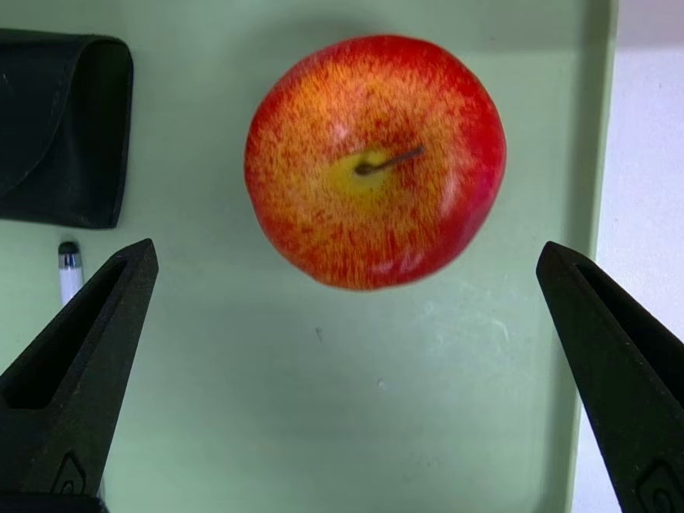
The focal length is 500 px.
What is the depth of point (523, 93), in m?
0.189
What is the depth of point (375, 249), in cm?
13.8
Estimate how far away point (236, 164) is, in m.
0.201
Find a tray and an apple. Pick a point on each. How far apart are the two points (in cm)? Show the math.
Tray: at (347, 418), depth ~ 22.4 cm
Apple: at (375, 156), depth ~ 13.7 cm
Gap across the image ~ 9.6 cm
Depth gap = 22.4 - 13.7 = 8.7 cm
Total distance = sqrt(gap across the image**2 + depth gap**2) = sqrt(9.6**2 + 8.7**2) = 13.0 cm
